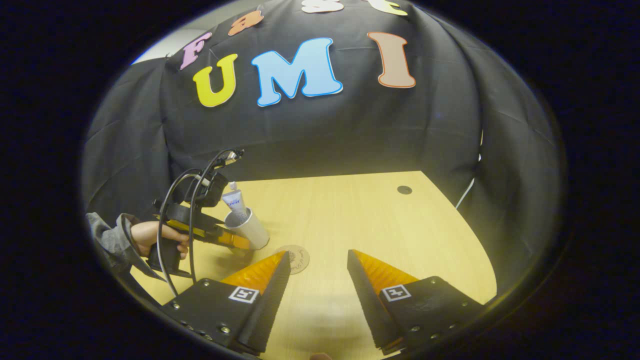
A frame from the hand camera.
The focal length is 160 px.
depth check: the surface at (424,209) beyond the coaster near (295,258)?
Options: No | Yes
Yes

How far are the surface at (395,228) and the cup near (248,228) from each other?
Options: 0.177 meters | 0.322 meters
0.322 meters

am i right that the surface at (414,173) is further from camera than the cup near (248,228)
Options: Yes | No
Yes

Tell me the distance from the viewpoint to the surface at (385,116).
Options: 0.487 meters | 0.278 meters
0.487 meters

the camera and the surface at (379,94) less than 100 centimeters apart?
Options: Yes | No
Yes

